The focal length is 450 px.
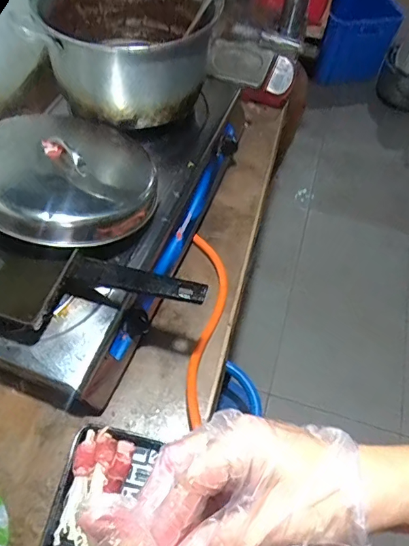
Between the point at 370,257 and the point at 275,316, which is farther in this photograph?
the point at 370,257

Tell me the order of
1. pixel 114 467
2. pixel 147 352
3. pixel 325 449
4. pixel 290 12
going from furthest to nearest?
pixel 290 12
pixel 147 352
pixel 114 467
pixel 325 449

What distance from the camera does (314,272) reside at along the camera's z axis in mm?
1685

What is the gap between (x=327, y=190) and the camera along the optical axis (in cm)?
182.0

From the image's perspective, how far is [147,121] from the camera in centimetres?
74.1

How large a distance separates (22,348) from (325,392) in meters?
1.068

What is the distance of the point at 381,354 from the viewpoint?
156.3cm

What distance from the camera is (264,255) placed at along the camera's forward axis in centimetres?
161.8

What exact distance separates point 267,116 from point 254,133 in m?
0.068

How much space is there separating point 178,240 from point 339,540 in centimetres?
56.4

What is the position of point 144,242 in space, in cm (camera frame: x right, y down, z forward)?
(-9.6, -4.7, 70.3)

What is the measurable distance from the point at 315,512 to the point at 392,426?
127.5cm

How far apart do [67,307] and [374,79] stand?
176.5cm

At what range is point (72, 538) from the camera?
55.8 cm

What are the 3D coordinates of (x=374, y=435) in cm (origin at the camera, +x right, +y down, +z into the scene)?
(48.7, 46.9, 130.4)

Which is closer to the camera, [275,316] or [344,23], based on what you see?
[275,316]

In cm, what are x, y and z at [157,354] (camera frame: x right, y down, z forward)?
(-7.4, 13.0, 70.5)

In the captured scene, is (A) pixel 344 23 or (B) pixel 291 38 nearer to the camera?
(B) pixel 291 38

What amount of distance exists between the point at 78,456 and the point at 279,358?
938mm

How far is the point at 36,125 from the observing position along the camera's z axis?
71.3 centimetres

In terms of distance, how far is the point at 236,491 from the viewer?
250mm

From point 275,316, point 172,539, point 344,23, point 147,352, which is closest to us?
point 172,539

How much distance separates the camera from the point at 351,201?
6.007 feet
